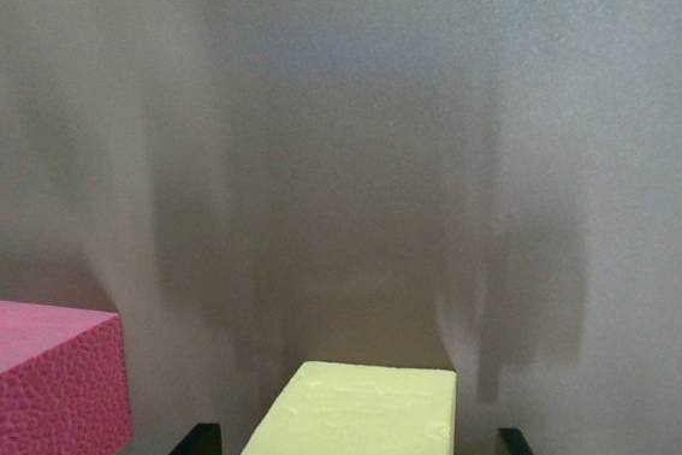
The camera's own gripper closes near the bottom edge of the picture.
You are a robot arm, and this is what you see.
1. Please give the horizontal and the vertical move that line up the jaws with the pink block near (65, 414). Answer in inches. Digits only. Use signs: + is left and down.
4.2, -0.5
